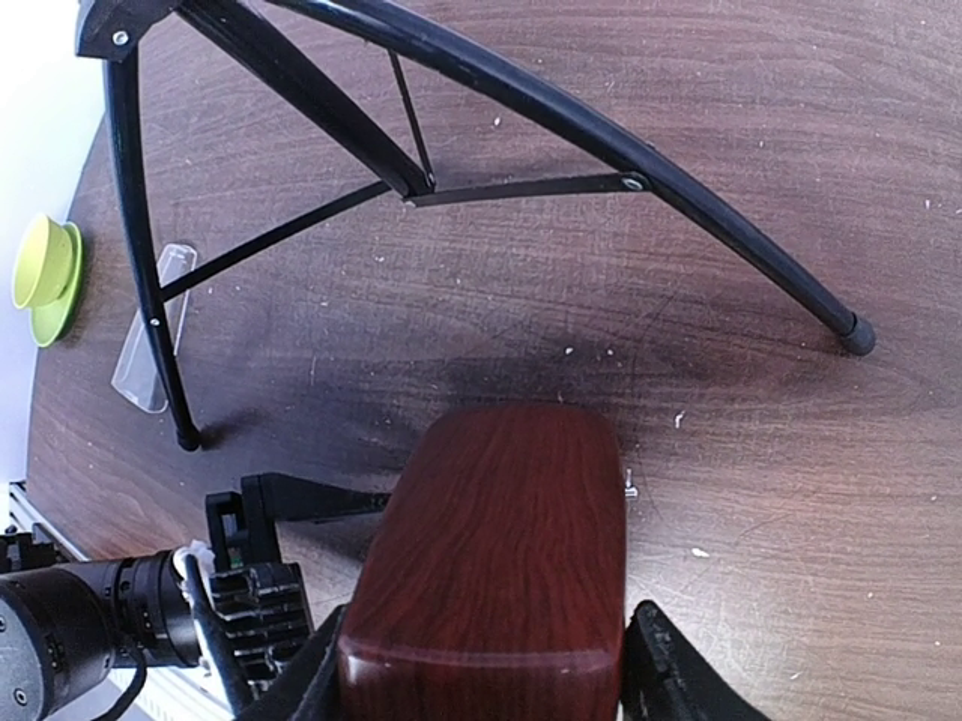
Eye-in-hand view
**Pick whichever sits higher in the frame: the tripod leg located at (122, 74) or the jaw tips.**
the tripod leg located at (122, 74)

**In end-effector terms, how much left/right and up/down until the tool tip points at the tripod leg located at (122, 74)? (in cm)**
left 12.2 and up 12.4

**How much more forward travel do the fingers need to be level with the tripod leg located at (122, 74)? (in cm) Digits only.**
8.4

